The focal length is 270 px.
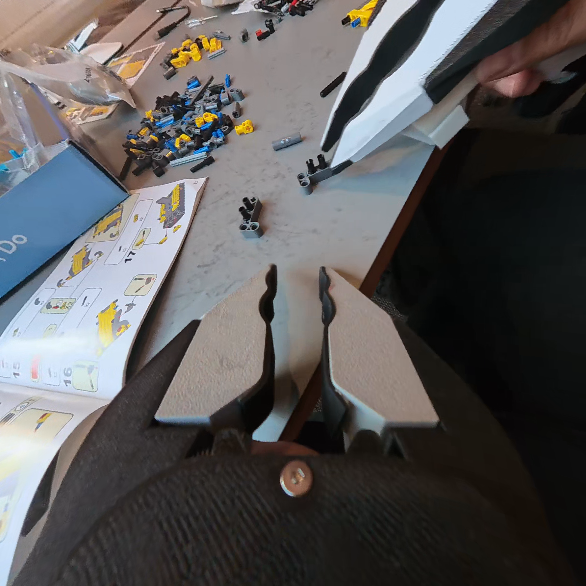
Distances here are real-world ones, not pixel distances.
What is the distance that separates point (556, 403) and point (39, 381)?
354 millimetres

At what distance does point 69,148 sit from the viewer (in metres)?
0.208

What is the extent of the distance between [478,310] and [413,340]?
21.3 cm

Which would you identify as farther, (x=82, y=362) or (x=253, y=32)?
(x=253, y=32)

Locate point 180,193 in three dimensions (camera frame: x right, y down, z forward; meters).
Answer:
(-0.096, -0.086, 0.230)

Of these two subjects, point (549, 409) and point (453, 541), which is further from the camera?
point (549, 409)

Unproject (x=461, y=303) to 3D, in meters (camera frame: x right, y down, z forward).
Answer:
(0.176, 0.010, 0.272)

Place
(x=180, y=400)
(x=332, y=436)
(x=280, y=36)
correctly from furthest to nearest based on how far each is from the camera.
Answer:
(x=280, y=36) → (x=332, y=436) → (x=180, y=400)

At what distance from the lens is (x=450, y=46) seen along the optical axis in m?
0.111

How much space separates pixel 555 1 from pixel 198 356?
0.174 metres

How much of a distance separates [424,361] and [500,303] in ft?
0.677

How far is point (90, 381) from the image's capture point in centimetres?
16.6

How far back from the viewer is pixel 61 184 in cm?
21.9

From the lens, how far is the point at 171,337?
6.67 inches

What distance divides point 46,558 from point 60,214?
0.876 feet

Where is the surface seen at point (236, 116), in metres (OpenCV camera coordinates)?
(-0.055, -0.173, 0.261)

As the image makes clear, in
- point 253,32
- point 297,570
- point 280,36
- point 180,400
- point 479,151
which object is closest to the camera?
point 297,570

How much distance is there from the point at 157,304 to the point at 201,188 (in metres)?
0.105

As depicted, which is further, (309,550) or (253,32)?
(253,32)

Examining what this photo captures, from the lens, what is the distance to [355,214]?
0.546ft

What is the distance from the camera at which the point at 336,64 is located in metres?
0.249

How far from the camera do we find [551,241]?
0.673 feet

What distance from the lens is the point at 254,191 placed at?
0.677ft
